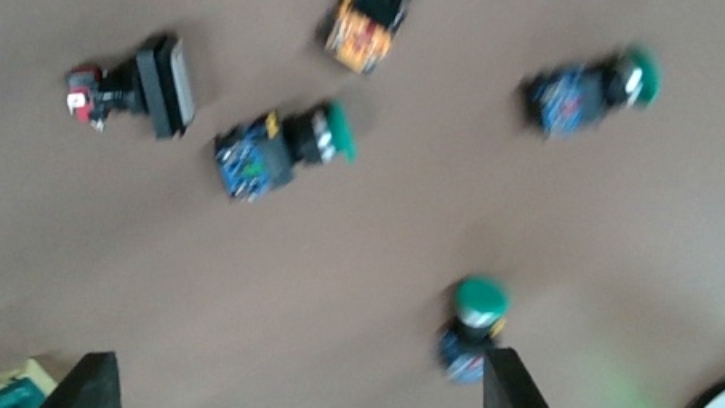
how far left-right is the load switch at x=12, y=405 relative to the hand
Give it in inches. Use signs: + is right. -7.6
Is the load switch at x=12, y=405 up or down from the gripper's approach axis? down
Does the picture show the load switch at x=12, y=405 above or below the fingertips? below
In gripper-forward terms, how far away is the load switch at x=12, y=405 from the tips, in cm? 20.7
